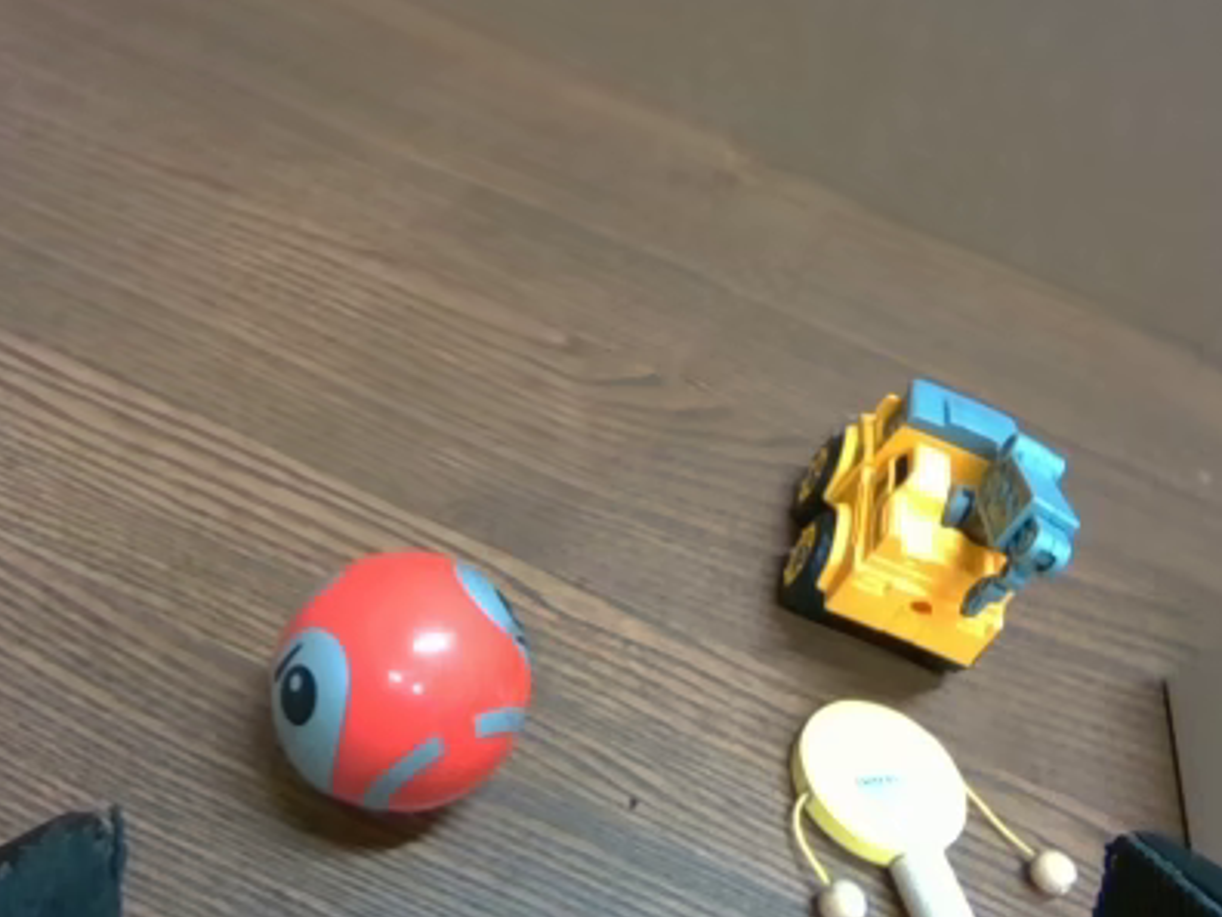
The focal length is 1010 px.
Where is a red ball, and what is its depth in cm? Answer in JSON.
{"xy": [399, 680], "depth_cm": 20.6}
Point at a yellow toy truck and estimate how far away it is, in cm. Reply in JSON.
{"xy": [921, 526], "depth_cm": 29.2}
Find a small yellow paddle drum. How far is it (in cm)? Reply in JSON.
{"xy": [887, 795], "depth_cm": 27.9}
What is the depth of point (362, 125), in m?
0.465
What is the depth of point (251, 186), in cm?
40.3
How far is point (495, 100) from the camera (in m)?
0.524
